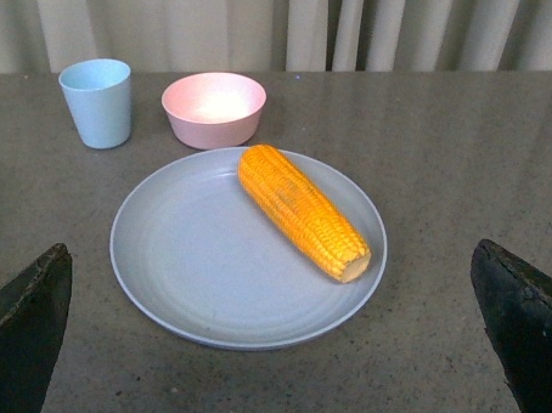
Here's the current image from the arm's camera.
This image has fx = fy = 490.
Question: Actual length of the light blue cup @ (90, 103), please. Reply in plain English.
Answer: The span of the light blue cup @ (90, 103) along its longest direction is 10.3 cm.

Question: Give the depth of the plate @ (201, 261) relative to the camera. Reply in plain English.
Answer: The distance between the lens and the plate @ (201, 261) is 40.5 cm.

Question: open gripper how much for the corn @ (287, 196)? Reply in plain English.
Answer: To fit around the corn @ (287, 196), the fingers should spread 4.5 cm.

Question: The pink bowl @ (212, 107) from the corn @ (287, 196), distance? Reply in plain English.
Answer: Between the pink bowl @ (212, 107) and the corn @ (287, 196), the distance is 23.8 cm.

